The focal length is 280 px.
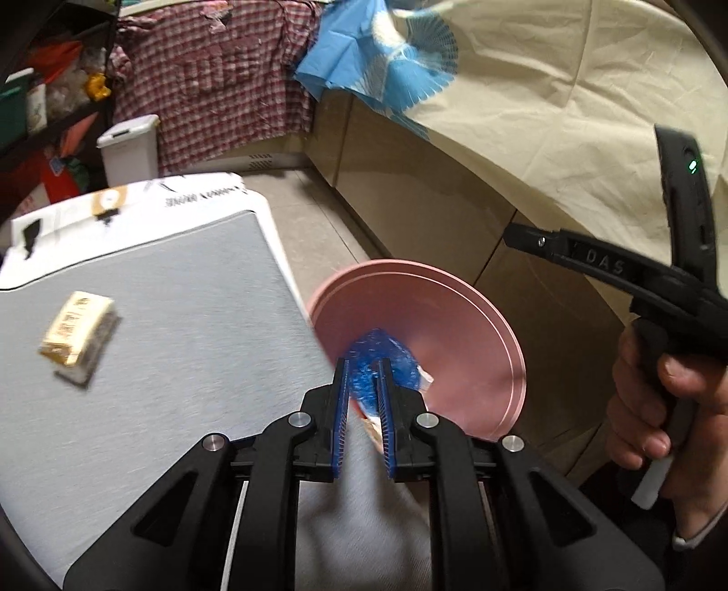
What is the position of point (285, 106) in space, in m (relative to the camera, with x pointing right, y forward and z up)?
(-0.297, 0.854, 0.718)

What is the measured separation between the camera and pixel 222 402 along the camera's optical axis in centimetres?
15.4

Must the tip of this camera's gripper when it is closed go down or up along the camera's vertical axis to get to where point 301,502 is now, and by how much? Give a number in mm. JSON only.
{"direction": "down", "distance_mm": 80}

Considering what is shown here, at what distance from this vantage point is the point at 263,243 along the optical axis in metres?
0.26

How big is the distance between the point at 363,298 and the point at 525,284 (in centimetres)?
24.0

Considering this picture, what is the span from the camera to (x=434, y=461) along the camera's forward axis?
0.06m

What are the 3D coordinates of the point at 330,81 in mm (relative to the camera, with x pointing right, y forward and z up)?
(-91, 578, 571)

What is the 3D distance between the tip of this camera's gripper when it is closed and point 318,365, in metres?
0.06

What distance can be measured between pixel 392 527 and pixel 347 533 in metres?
0.03

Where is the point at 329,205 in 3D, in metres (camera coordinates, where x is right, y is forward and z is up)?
(-0.129, 0.986, 0.332)

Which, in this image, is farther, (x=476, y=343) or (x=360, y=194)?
(x=360, y=194)

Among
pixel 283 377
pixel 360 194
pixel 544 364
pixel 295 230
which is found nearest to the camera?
pixel 283 377

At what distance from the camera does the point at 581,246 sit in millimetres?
104

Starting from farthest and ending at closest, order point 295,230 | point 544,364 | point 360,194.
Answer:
point 295,230 → point 360,194 → point 544,364

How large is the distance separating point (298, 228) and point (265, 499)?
862mm

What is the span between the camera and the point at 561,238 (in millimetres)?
115

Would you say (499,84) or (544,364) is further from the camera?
(544,364)

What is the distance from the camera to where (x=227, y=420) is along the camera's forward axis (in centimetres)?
14.7

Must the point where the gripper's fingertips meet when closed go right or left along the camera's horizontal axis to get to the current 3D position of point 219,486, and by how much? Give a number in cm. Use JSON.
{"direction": "left", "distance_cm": 3.7}

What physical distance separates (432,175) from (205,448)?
1.745 feet

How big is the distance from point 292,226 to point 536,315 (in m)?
0.74

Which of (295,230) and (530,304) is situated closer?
(530,304)

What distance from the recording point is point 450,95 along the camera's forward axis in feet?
1.08

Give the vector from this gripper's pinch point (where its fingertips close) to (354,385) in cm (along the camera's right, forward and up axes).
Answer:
(-1.5, 28.3, -10.1)

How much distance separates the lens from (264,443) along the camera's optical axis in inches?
2.61

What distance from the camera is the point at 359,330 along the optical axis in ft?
1.32

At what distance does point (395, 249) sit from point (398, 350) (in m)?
0.32
